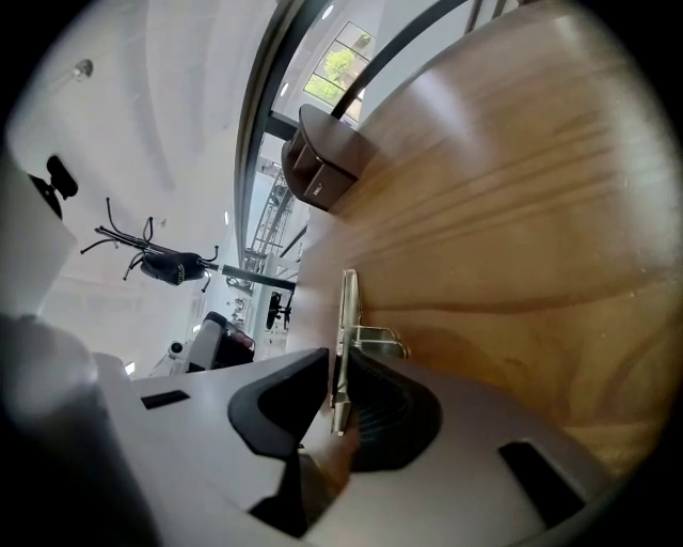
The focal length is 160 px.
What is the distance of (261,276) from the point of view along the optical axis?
76.3 centimetres

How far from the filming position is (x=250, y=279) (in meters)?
0.733

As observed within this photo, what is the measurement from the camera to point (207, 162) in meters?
3.612

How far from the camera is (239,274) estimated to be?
0.705m

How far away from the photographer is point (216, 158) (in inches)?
150.74

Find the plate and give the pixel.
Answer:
(347, 310)

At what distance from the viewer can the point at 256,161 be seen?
1.645 feet

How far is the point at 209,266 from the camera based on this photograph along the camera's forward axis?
0.622 m

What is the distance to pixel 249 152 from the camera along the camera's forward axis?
44.3 centimetres
